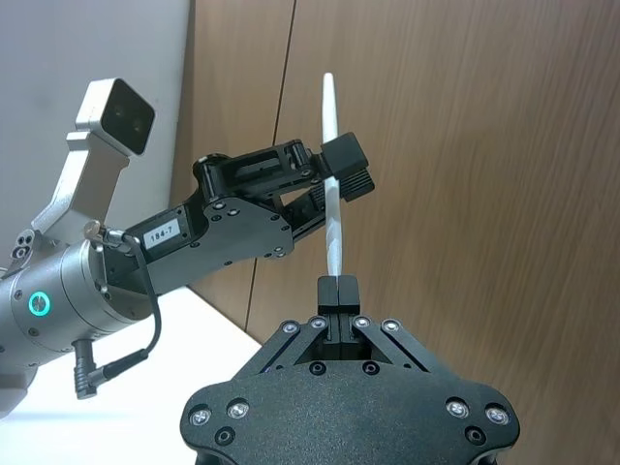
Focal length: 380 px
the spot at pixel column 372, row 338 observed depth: 5.7 inches.
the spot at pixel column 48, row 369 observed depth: 19.8 inches.
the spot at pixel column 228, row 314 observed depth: 28.7 inches.
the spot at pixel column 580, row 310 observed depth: 12.8 inches.
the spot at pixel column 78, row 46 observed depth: 26.4 inches.
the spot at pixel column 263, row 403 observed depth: 4.3 inches.
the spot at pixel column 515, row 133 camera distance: 14.2 inches.
